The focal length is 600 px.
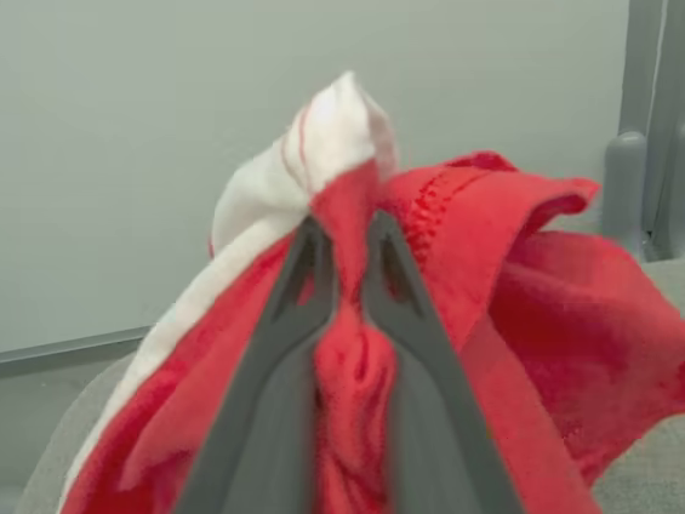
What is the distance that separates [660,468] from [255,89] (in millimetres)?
454

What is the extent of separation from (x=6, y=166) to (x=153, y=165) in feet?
0.55

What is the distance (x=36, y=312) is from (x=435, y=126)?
59.7 centimetres

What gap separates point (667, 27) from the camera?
1.670ft

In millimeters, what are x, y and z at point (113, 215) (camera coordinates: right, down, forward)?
(-268, -50, 684)

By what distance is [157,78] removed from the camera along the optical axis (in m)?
0.56

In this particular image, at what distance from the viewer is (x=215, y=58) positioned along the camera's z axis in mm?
540

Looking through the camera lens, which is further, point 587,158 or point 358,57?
point 587,158

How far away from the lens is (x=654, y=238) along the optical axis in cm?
69.6

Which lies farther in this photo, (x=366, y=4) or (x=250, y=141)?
(x=250, y=141)

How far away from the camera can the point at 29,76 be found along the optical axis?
556mm

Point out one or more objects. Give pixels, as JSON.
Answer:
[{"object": "garment", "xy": [586, 326]}]

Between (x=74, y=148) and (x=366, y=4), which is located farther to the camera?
(x=74, y=148)

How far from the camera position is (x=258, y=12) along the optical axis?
50.6 centimetres

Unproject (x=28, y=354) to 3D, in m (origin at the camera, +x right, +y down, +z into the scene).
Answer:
(-0.455, 0.141, 0.859)

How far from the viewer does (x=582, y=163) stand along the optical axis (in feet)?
2.02

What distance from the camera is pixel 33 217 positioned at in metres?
0.69

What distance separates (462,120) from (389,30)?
0.12 m
